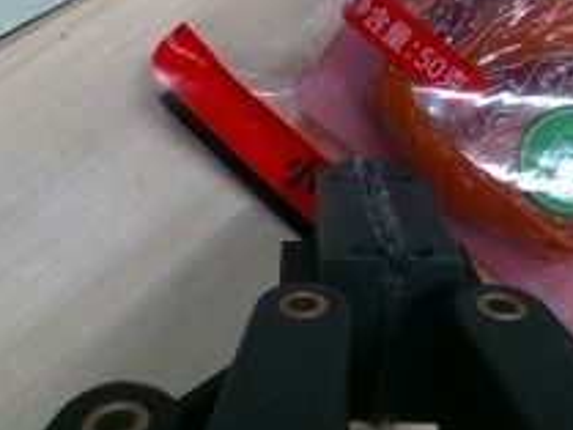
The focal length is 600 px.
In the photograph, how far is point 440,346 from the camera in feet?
0.247

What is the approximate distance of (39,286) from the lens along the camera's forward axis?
11.1 centimetres

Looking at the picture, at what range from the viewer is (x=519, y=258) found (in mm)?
95

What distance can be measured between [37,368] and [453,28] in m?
0.092

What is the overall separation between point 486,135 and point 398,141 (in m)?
0.020

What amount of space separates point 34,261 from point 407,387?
7.2 centimetres

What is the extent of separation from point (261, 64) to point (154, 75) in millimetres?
22

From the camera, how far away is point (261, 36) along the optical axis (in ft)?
0.411

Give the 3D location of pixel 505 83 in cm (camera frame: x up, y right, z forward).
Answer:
(2.3, 3.9, 10.2)

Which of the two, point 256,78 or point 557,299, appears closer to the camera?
point 557,299

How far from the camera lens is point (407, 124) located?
0.302ft

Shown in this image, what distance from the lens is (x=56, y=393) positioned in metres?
0.107

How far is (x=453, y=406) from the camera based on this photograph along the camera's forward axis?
0.072 metres

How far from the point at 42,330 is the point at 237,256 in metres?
0.037

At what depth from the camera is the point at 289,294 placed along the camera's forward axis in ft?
0.236

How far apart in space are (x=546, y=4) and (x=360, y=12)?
0.146 ft

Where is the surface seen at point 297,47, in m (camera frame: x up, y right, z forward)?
(0.036, 0.002, 0.125)

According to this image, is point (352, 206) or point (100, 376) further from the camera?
point (100, 376)

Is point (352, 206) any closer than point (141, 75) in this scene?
Yes

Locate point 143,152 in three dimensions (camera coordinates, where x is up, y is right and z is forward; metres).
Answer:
(0.013, -0.028, 0.118)

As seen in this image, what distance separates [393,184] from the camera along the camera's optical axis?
0.294ft
